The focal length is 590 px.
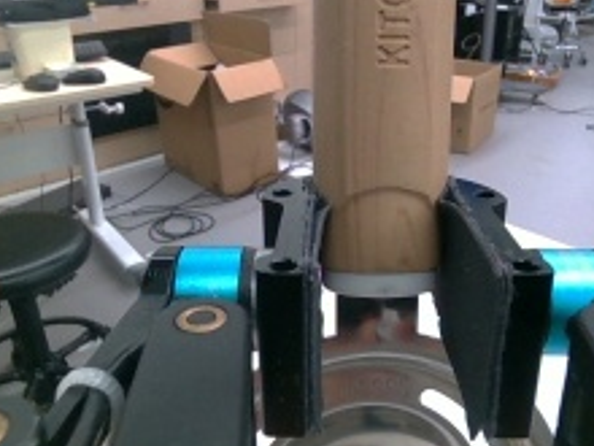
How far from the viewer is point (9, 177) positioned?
6.297 feet

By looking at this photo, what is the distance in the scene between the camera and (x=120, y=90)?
5.110ft

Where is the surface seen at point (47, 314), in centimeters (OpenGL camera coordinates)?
(-71.3, -26.2, -170.9)

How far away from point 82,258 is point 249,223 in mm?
1052

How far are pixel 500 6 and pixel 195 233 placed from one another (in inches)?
125.39

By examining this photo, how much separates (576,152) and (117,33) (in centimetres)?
227.7

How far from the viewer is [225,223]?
2226 mm

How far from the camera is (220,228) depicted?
2.180 meters

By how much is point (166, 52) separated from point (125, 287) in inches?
44.99

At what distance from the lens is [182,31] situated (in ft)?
9.044

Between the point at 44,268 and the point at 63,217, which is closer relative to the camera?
the point at 44,268

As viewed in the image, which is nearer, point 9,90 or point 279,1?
point 9,90

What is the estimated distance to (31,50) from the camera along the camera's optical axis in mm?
1557

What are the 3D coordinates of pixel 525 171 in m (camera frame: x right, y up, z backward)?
(1.065, 0.239, -2.675)

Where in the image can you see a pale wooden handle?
(384,66)

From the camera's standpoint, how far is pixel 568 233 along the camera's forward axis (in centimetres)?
211.4

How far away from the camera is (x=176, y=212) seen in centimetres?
231.8

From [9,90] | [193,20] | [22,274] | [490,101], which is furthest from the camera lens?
[490,101]
